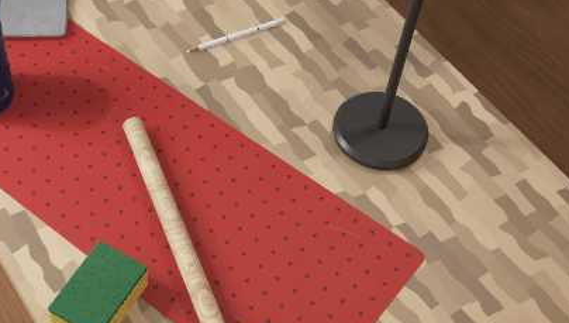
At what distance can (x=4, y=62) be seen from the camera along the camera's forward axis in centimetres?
116.6

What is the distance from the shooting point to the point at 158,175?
1.154 meters

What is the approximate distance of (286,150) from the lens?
1225mm

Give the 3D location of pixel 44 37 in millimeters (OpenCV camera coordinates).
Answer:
(-324, -167, 1290)

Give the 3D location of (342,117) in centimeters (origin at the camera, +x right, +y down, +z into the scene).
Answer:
(7.3, -5.5, 124.0)

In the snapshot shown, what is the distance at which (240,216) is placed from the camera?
3.809 ft

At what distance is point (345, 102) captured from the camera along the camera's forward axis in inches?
49.51

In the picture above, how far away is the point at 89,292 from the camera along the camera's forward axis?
3.412 ft

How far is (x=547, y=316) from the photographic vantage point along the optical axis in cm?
112.2

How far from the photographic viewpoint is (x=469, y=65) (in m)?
2.210

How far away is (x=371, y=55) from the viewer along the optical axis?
52.41 inches
